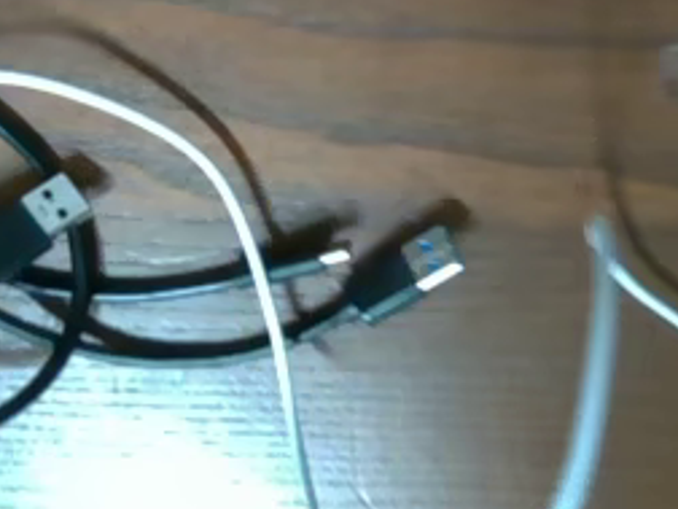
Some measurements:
(1) Would you say the point at 434,63 lies more than 10 centimetres from where the camera is? Return a boolean.
Solution: true
(2) Estimate the camera's range to the point at 606,133. (in cm)
Solution: 22.6
(3) From the camera, how far is the point at 302,65 in cm?
Solution: 22.2
(4) What distance separates the point at 423,461 from the camera in cm?
Solution: 24.6
(5) Quick one: depth of the point at 380,184 in cm?
Solution: 22.9
(6) Is the point at 122,265 less than 50 centimetres out from the lens? Return a boolean.
Solution: true
(7) depth from camera for the point at 289,249
(in cm)
Solution: 23.2
